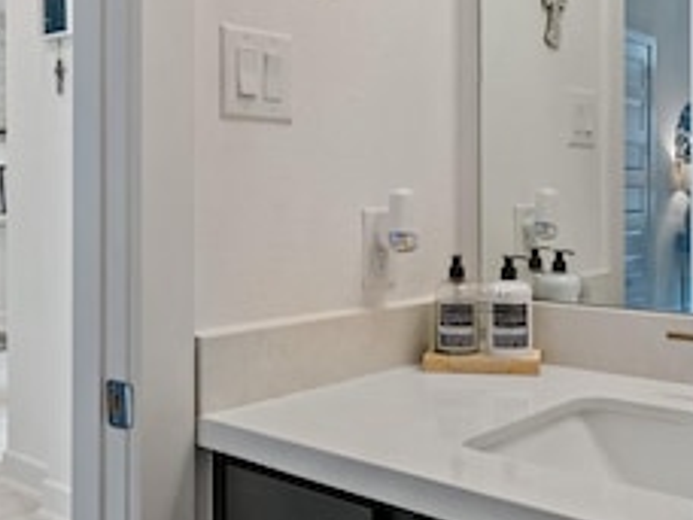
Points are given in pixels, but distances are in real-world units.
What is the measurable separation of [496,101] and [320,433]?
728mm

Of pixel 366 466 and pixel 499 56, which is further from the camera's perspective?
pixel 499 56

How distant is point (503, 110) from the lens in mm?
1554

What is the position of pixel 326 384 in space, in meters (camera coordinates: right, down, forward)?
(-0.02, 0.18, 1.34)

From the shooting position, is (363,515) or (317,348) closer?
(363,515)

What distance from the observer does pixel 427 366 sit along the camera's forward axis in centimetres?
144

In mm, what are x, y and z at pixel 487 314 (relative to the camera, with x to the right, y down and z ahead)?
(230, 85, 1447)

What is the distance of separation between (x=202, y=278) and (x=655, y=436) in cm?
64

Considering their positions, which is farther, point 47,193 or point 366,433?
point 47,193

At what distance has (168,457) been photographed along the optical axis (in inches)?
46.1

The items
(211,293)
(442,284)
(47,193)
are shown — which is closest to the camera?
(211,293)

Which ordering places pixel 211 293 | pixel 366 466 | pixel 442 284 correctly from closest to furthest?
pixel 366 466
pixel 211 293
pixel 442 284

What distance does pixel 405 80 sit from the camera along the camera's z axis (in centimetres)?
148

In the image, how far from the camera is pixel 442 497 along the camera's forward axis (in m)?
0.91

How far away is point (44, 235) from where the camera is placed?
3.37 m

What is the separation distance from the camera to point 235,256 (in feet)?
4.07

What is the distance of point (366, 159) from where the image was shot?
142 cm

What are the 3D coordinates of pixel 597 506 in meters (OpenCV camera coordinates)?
(0.23, 0.22, 0.83)

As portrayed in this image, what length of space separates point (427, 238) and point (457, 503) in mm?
691

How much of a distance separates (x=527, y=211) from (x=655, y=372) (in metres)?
0.35

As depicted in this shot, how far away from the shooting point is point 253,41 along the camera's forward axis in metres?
1.24

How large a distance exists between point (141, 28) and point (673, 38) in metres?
0.81

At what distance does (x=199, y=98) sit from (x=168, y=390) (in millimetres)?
370
